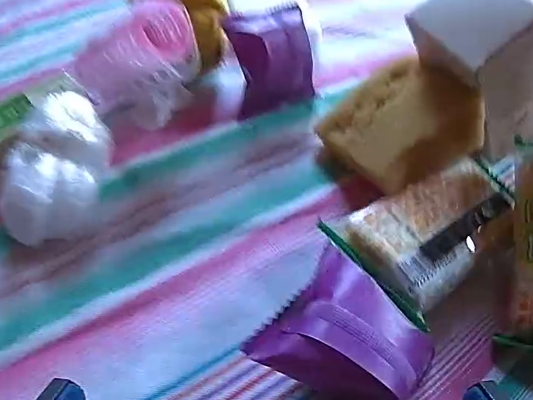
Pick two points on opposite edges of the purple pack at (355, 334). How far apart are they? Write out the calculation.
Actual size ~ 4.3 cm
Opposite edges: (314, 389), (386, 294)
Size in pixels = sqrt((386 - 314)**2 + (389 - 294)**2) = 119 px
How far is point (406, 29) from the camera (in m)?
0.332
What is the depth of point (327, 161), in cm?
23.1
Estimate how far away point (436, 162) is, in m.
0.207
